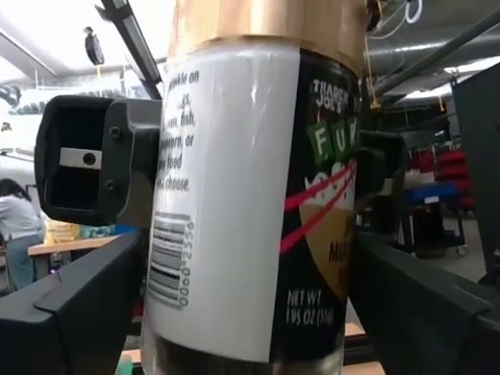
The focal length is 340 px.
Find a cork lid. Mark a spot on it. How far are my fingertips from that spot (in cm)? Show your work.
Where the fingertips would meet: at (243, 250), depth ≈ 11.0 cm
Cork lid: at (319, 24), depth ≈ 8.0 cm
Forward = object depth - fingertip depth = 8.0 - 11.0 = -3.0 cm
Right of the fingertips ≈ 1.5 cm
Down from the fingertips ≈ -5.9 cm
Total distance = √(forward² + right² + down²) = √((-3.0)² + 1.5² + (-5.9)²) = 6.8 cm
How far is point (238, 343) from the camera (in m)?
0.075
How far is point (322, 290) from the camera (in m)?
0.080
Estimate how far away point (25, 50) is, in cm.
367.3
